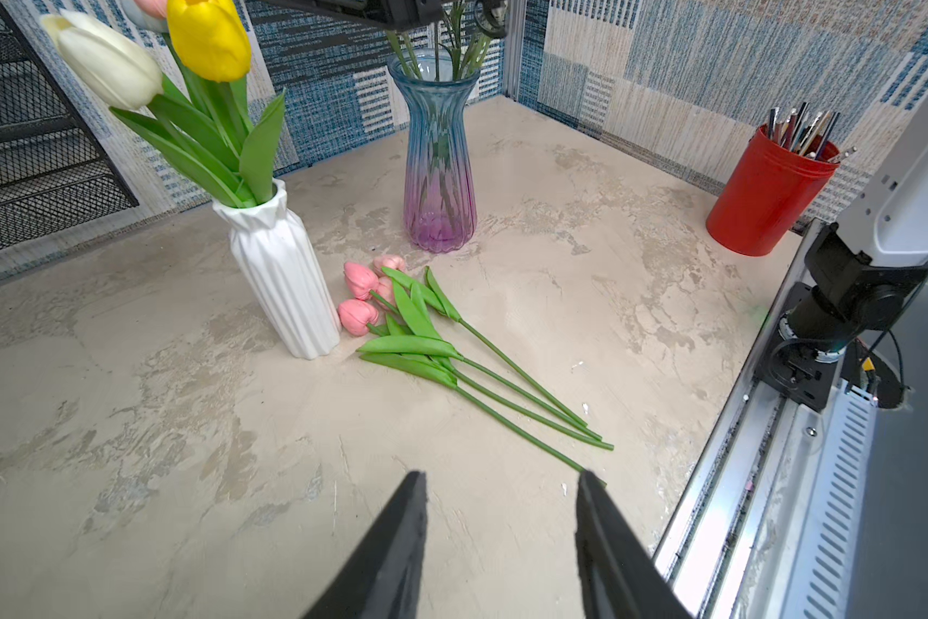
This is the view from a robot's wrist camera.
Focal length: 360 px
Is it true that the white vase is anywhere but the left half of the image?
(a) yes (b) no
b
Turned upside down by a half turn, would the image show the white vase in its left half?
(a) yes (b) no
b
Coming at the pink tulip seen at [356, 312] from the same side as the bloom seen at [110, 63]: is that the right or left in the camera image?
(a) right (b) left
b
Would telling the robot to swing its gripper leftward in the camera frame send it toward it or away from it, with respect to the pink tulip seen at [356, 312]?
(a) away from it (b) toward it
b
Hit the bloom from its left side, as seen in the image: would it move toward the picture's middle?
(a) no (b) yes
b
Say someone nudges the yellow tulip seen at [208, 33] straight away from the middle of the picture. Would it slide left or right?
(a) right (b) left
b
